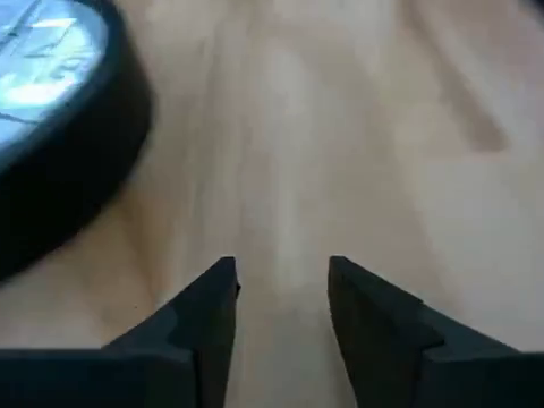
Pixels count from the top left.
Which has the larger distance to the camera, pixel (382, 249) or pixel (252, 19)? Pixel (252, 19).
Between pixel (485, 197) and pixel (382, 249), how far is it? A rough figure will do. About 5 cm.
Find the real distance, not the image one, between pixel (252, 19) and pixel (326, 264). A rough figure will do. About 21 cm.
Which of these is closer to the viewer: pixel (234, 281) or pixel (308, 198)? Pixel (234, 281).
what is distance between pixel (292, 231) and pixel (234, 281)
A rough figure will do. About 6 cm.
